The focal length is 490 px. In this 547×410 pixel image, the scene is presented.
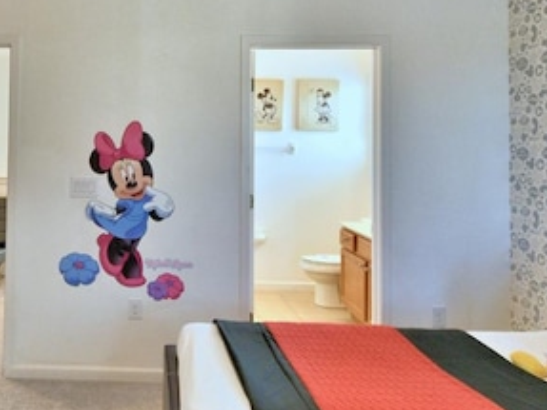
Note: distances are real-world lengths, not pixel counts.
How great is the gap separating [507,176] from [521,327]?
2.79 ft

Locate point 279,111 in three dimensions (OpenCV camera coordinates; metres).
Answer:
(0.02, -0.90, 4.78)

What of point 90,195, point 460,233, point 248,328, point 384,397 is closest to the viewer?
point 384,397

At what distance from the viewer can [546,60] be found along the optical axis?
3.02 meters

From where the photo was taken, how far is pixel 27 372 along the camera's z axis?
2838mm

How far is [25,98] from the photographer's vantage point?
2.65 m

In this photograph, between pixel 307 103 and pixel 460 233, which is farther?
pixel 307 103

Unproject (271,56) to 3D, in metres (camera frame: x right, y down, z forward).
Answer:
(-0.04, -1.41, 4.62)

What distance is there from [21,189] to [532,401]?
249 cm

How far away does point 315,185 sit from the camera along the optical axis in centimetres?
497

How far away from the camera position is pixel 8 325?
2.79 m

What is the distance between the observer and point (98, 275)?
290 cm

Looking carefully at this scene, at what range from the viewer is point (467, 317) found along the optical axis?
11.3 feet

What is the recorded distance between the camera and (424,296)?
11.0 feet

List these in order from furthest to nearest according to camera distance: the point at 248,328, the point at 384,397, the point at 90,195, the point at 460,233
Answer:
the point at 460,233 > the point at 90,195 > the point at 248,328 > the point at 384,397

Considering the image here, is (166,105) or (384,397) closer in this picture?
(384,397)

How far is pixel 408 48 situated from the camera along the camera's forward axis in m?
3.14

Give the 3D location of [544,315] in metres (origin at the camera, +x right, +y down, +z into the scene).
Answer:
(1.36, 0.54, 3.24)

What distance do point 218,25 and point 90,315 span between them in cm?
192

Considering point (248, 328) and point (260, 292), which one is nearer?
point (248, 328)

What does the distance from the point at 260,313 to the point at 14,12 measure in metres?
3.03

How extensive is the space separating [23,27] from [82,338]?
1.92m

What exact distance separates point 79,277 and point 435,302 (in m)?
2.12
